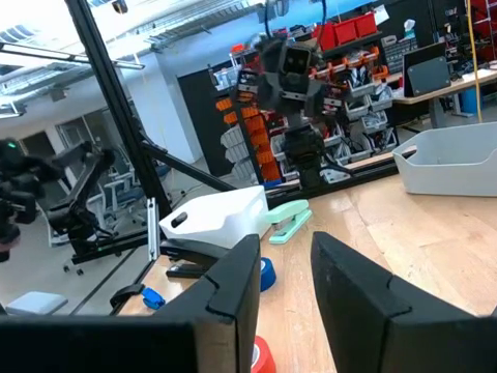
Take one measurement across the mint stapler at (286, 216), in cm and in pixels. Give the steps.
Physical span ≈ 5.7 cm
Opposite edges: (282, 205), (293, 234)
Span in the image = √((293 - 282)² + (234 - 205)²) = 31 px
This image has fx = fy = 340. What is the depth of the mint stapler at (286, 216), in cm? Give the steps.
Depth = focal length · physical span / span in the image = 340 · 5.7 / 31 = 62.5 cm
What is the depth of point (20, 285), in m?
3.242
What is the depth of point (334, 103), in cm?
55.8
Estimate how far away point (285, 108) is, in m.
0.561
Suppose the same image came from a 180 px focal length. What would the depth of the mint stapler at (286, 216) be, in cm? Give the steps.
Depth = focal length · physical span / span in the image = 180 · 5.7 / 31 = 33.1 cm
